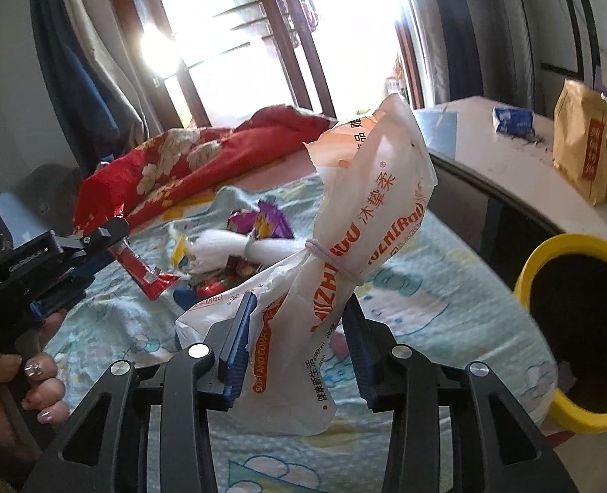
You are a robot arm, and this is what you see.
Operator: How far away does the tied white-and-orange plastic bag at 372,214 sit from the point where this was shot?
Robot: around 103 mm
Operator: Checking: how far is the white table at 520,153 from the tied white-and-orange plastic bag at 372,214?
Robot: around 778 mm
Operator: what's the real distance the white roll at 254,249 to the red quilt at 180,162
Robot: around 513 mm
